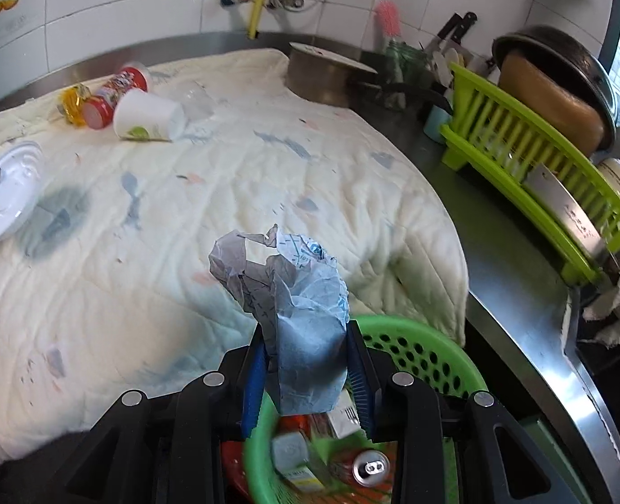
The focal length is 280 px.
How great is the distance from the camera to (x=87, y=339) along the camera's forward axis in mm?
140

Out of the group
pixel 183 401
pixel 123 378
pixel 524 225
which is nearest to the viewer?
pixel 183 401

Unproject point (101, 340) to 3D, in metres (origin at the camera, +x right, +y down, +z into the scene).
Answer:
(-0.143, 0.060, 0.143)

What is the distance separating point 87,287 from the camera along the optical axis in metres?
0.162

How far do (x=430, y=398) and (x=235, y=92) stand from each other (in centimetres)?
53.8

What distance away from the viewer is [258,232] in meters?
0.225

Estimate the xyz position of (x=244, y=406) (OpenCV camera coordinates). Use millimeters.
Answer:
(-19, 45, 70)

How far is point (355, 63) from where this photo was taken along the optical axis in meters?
0.490

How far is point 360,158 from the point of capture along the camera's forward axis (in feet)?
1.122

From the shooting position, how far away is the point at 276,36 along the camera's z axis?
499 mm

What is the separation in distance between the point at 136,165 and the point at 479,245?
16.69 inches

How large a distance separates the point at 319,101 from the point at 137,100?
32.0 centimetres

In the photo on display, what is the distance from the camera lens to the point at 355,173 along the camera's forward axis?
0.313 meters

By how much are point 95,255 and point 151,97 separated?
0.218 m

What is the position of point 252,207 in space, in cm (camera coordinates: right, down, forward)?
(-5.2, -4.1, 24.5)

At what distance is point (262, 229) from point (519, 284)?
31.5cm

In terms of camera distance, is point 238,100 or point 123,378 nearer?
point 123,378

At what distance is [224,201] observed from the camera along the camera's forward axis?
0.809 ft

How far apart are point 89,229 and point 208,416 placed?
23.2 cm

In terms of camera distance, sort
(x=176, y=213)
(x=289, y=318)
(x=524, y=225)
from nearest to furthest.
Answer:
(x=289, y=318), (x=176, y=213), (x=524, y=225)

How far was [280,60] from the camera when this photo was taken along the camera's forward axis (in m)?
0.531

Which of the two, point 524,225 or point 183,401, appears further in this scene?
point 524,225

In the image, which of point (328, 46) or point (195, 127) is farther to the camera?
point (328, 46)
